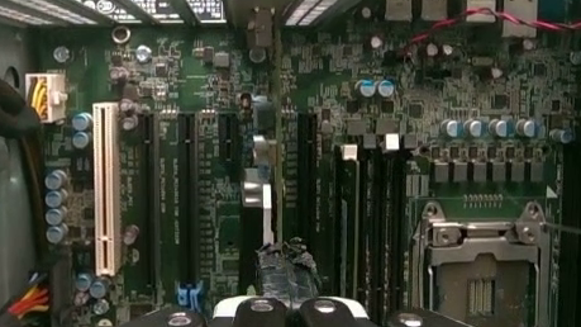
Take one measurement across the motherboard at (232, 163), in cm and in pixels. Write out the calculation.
Actual size ≈ 27.4 cm
Edge pixels: (45, 158), (561, 172)
Apparent size = √((561 − 45)² + (172 − 158)²) = 516 px
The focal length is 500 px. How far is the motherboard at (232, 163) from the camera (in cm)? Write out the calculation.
Depth = focal length × actual size / apparent size = 500 × 27.4 / 516 = 26.6 cm
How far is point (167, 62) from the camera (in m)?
0.257
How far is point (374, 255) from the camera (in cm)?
26.2
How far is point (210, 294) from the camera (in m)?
0.264
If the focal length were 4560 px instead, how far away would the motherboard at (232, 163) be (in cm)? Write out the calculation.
Depth = focal length × actual size / apparent size = 4560 × 27.4 / 516 = 242.1 cm
